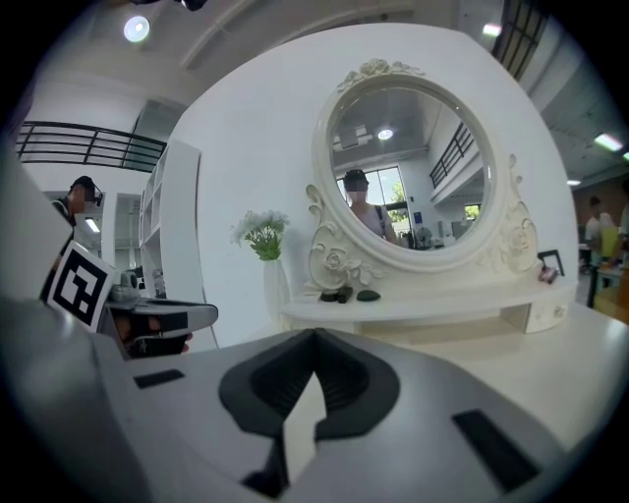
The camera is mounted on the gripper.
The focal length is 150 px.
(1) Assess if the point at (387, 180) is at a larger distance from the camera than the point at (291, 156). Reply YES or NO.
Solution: NO
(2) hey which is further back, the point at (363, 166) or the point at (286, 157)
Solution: the point at (286, 157)
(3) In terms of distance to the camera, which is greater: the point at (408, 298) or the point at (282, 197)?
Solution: the point at (282, 197)
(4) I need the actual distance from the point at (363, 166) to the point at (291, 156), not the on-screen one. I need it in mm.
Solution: 271mm
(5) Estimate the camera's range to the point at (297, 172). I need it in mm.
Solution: 479mm
